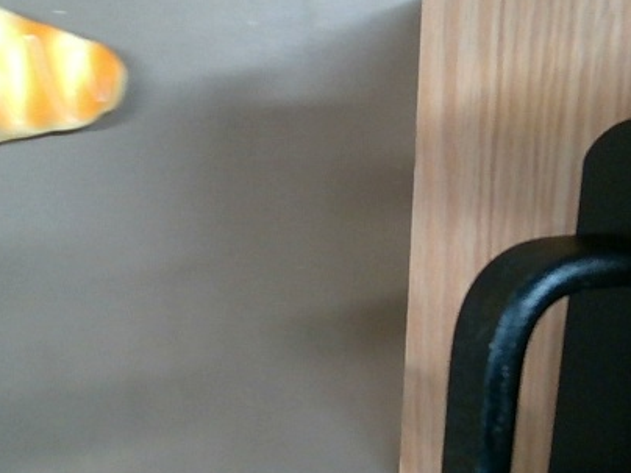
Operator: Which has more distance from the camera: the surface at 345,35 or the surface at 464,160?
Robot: The surface at 345,35.
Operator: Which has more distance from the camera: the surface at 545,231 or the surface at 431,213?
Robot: The surface at 431,213.
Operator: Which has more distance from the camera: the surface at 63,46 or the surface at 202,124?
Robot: The surface at 202,124.
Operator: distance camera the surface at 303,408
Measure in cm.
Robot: 38.0 centimeters.
